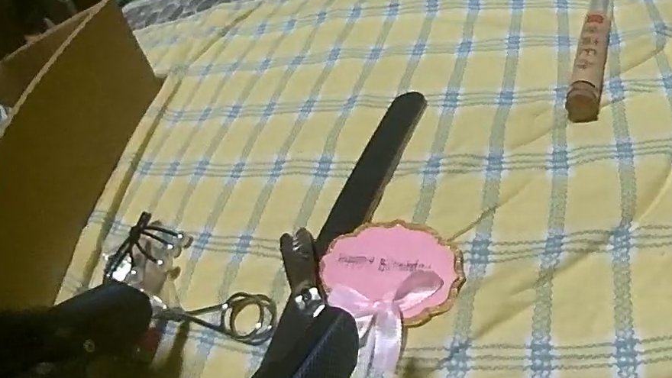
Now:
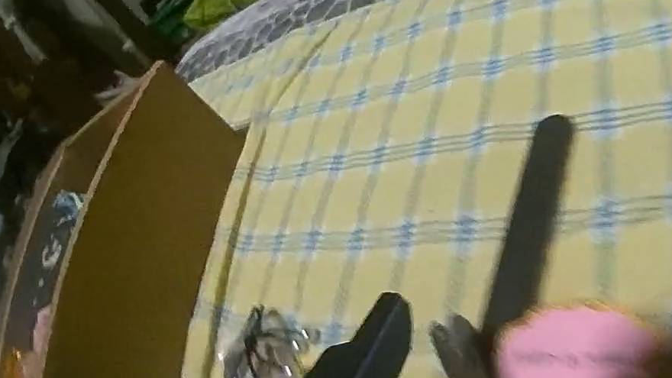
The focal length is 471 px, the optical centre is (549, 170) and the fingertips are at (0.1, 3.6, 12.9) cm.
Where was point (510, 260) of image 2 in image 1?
[350, 192]
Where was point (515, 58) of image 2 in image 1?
[393, 48]
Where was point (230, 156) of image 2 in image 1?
[146, 96]
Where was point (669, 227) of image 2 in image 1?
[479, 178]
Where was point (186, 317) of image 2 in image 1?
[82, 223]
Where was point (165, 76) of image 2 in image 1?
[111, 11]
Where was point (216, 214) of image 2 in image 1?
[125, 142]
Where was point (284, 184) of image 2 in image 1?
[187, 124]
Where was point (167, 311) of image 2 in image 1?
[66, 214]
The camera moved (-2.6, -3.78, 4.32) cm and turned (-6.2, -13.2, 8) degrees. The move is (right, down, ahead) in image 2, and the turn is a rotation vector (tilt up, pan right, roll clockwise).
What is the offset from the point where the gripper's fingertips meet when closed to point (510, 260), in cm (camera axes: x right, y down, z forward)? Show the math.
Same point in image 1: (350, 192)
Lens distortion: small
Without the rotation = (350, 192) rotated by (6.2, 13.2, -8) degrees = (470, 160)
Shift in y = 160 − 260 = -100 px
Pixels from centre = 160 − 170 = -10 px
Depth = (focal length × move down − pixels from centre × move ahead) / shift = (471 × (-3.78) − (-10) × 4.32) / (-100) = (-1780.38 − (-43.2)) / (-100) = -1737.18 / (-100) = 17.4 cm
Right of the camera = (x − centre x) × depth / focal length = (510 − 549) × 17.4 / 471 = -1.4 cm
Down from the camera = (y − centre y) × depth / focal length = (260 − 170) × 17.4 / 471 = 3.3 cm
Offset = (right, down, depth) − fingertips = (-1.4, 3.3, 17.4) − (0.1, 3.6, 12.9) = (-1.5, -0.3, 4.5) cm
If I closed now, would that point be between the fingertips? no
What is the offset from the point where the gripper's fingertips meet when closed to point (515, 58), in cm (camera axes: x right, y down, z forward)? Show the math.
Same point in image 1: (393, 48)
Lens distortion: too large to triangulate
Estimated depth ≈ 23.7 cm
Right of the camera = (x − centre x) × depth / focal length = (515 − 549) × 23.7 / 471 = -1.7 cm
Down from the camera = (y − centre y) × depth / focal length = (58 − 170) × 23.7 / 471 = -5.6 cm
Offset = (right, down, depth) − fingertips = (-1.7, -5.6, 23.7) − (0.1, 3.6, 12.9) = (-1.8, -9.2, 10.8) cm
If I closed now, would that point be between the fingertips? no
